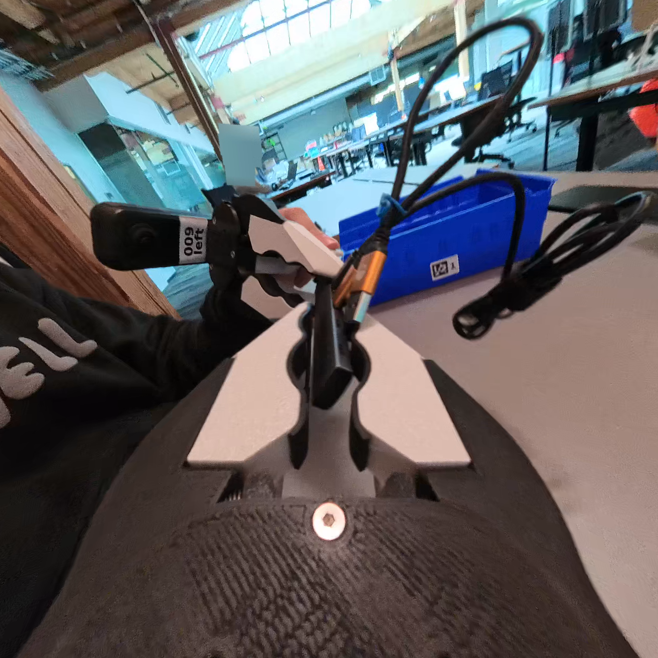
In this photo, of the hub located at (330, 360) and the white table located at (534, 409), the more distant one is the white table.
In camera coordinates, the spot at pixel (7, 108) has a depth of 59.2 cm.
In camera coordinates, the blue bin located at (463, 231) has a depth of 37.6 cm.
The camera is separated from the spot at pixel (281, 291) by 20.9 cm.
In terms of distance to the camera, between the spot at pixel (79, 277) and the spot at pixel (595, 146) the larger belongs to the spot at pixel (595, 146).
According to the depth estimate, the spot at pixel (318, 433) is 28.8 cm from the camera.
